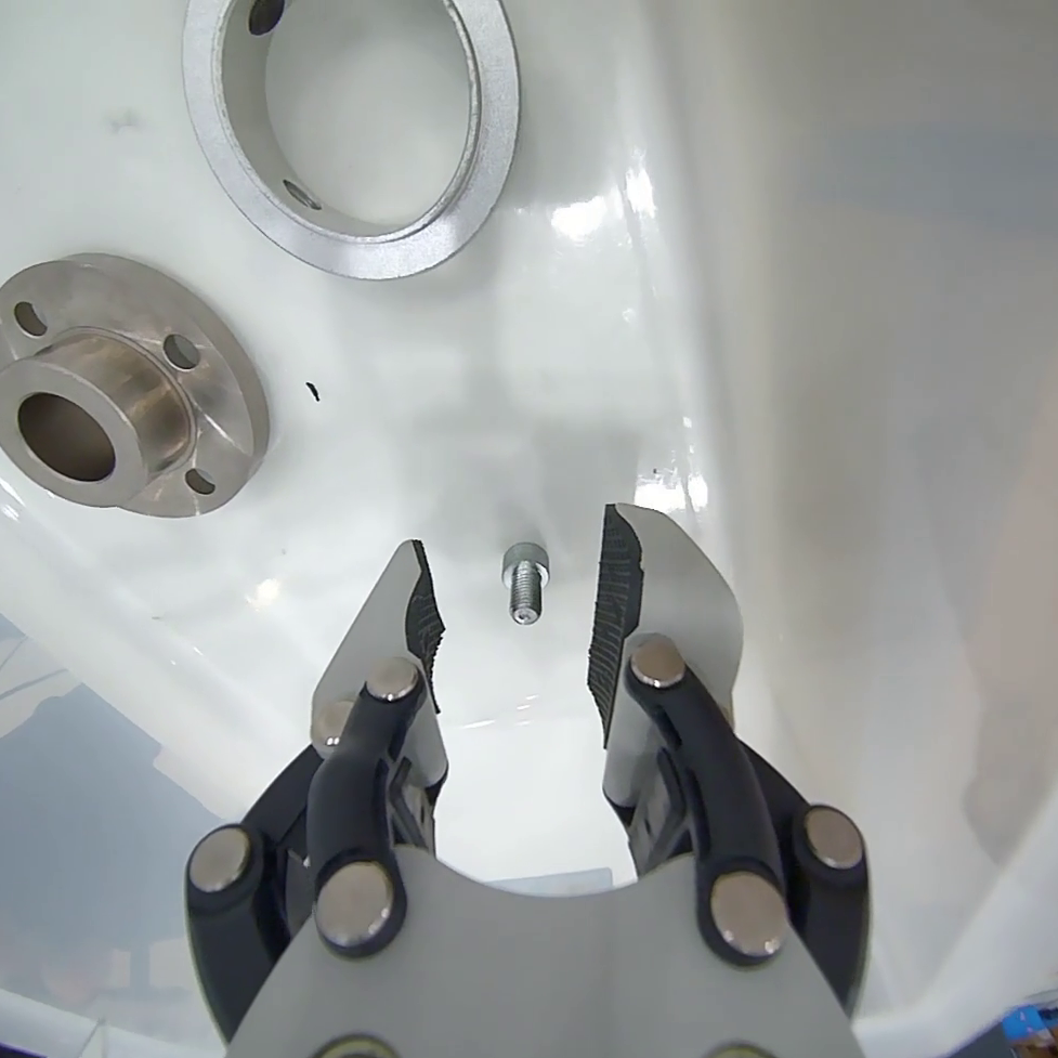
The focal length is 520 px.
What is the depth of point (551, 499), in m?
0.131
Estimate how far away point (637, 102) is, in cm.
8.2
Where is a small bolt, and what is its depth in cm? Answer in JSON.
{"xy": [521, 585], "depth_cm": 13.6}
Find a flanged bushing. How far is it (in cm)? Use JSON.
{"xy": [123, 386], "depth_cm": 9.2}
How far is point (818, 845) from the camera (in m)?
0.067
